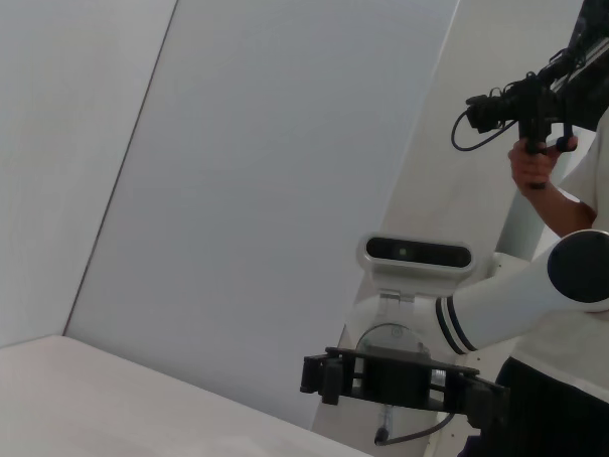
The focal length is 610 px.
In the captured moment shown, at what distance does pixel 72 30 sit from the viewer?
27.72 inches

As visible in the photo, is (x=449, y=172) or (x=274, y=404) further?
(x=449, y=172)

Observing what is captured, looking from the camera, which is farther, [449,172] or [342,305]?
[449,172]

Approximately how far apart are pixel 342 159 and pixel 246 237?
0.185 meters

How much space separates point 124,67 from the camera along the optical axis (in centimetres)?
83.9

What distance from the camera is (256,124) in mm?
916

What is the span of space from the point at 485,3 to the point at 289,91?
1.445 m

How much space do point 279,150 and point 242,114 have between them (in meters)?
0.078

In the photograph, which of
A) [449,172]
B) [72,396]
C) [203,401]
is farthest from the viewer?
[449,172]

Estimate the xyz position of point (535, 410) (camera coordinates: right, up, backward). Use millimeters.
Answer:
(397, -314, -1069)

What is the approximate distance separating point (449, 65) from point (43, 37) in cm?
165.2

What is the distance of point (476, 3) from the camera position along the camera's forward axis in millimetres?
2095

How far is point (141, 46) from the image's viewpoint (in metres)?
0.866

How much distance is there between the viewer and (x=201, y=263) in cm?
91.9

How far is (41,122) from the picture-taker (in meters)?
0.703

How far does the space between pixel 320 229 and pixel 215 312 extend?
20.0cm

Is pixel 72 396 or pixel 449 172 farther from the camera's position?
pixel 449 172

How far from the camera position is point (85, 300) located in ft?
3.046

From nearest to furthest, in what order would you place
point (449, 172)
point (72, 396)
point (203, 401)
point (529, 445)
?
point (72, 396) → point (203, 401) → point (529, 445) → point (449, 172)

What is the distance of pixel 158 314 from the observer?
3.026ft

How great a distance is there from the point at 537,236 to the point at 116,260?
6.066ft

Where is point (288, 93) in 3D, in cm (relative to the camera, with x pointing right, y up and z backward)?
(-2.4, 20.2, -91.5)

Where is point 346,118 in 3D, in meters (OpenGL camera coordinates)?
(0.063, 0.164, -0.909)
